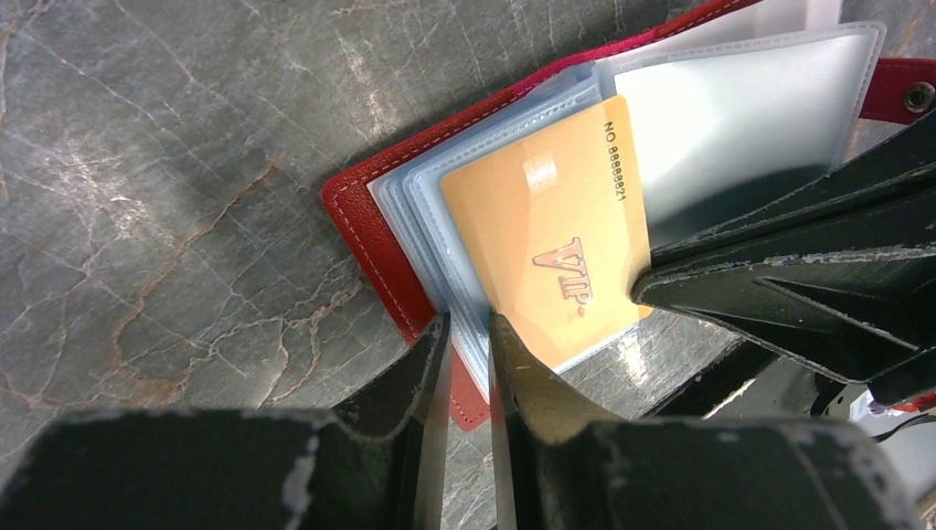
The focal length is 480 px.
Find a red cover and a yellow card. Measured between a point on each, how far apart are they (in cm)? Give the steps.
Red cover: at (899, 72), depth ≈ 15.5 cm
Yellow card: at (544, 199), depth ≈ 13.2 cm
Offset in the image plane ≈ 12.8 cm
Depth offset = 15.5 − 13.2 = 2.3 cm
Total distance = √(offset in the image plane² + depth offset²) = √(12.8² + 2.3²) = 13.0 cm
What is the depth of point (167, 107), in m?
0.103
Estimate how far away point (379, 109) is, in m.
0.123
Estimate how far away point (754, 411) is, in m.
0.270
